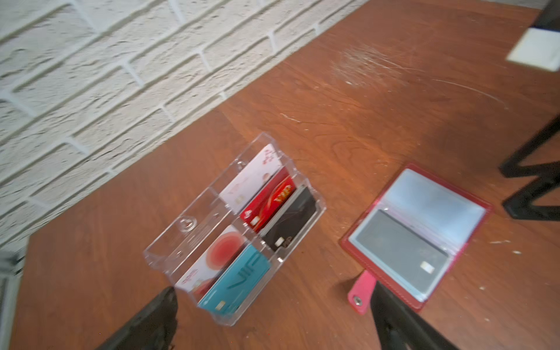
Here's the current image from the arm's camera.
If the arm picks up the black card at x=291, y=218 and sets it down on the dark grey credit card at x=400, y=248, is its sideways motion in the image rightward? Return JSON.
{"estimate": "yes"}
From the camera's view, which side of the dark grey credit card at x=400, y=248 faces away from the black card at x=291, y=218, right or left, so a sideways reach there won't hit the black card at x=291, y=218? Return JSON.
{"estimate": "right"}
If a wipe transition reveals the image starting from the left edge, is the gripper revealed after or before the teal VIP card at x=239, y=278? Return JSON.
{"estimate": "after"}
